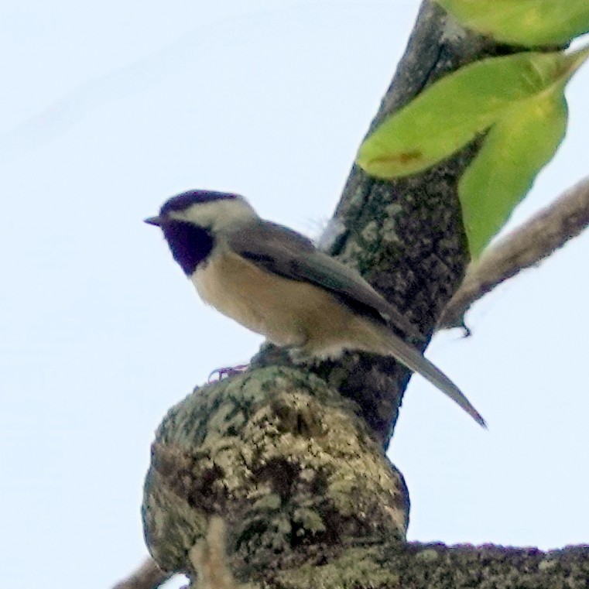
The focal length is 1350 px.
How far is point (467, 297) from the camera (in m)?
0.560
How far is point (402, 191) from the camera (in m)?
0.476
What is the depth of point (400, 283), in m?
0.480
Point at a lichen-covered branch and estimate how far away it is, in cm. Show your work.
Position in the image: (268, 474)
Edge pixels: (148, 477), (398, 474)
Span in pixels = sqrt((398 - 148)**2 + (477 - 474)**2) = 250 px
Actual span ~ 7.2 cm
Depth = focal length * actual span / span in pixels = 1350 * 7.2 / 250 = 38.9 cm
